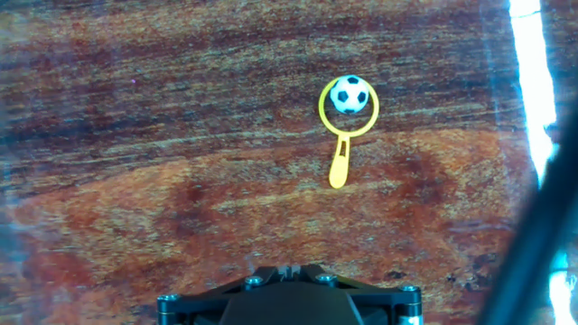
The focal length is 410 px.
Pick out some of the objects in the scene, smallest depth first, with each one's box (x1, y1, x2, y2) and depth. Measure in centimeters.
- small soccer ball: [330, 75, 369, 115], 36.6 cm
- yellow plastic ring wand: [319, 78, 379, 189], 39.4 cm

